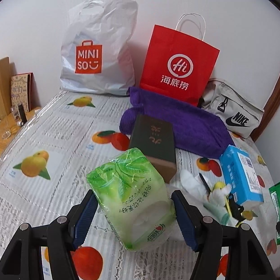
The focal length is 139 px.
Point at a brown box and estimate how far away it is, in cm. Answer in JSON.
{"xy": [155, 144], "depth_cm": 22.3}
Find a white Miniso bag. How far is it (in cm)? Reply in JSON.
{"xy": [96, 52], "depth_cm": 28.4}
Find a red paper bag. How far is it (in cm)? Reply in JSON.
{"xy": [179, 65], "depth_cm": 36.3}
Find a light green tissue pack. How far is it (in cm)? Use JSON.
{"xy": [132, 198], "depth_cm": 10.4}
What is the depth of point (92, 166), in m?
0.244
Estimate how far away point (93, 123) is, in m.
0.321
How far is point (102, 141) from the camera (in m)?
0.289
